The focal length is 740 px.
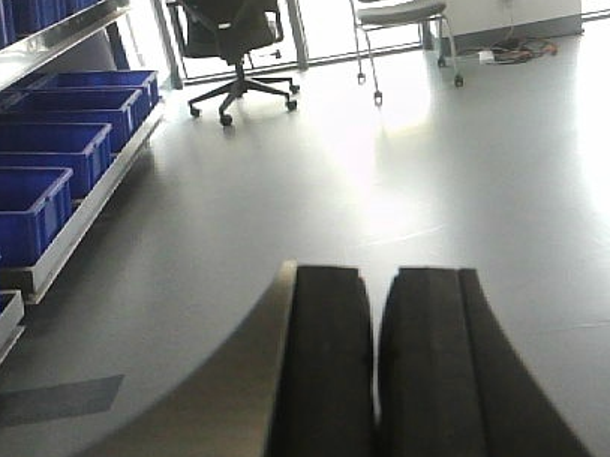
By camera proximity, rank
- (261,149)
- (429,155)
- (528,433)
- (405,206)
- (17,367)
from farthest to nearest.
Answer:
(261,149) → (429,155) → (405,206) → (17,367) → (528,433)

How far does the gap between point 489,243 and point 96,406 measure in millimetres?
1136

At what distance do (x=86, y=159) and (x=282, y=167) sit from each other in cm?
89.7

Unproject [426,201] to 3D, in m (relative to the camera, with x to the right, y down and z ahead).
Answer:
(0.416, -0.091, 2.521)

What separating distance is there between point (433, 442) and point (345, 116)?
143.20 inches

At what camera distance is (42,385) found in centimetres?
195.7

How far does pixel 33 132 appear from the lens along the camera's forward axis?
277.9cm

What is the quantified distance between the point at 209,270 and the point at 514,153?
124.5 centimetres

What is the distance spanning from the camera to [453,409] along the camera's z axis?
8.5 centimetres

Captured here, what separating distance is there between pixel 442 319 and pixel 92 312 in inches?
89.61

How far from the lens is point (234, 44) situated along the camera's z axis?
3.81 m

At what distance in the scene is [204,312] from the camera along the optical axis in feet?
6.98

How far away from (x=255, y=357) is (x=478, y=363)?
0.091 feet

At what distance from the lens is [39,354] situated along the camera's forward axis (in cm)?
210.7

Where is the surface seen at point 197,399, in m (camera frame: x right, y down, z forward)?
(-0.012, 0.019, 0.086)

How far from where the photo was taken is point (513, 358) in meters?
0.10

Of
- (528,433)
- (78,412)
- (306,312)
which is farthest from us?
(78,412)

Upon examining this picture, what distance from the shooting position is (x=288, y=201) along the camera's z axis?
276.5 centimetres

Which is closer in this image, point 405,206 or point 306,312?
point 306,312

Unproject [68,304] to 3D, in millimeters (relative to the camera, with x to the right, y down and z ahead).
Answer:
(-715, 227, 2349)

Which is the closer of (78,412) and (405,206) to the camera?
(78,412)

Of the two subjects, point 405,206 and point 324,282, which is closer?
point 324,282

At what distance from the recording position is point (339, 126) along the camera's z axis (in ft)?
11.56
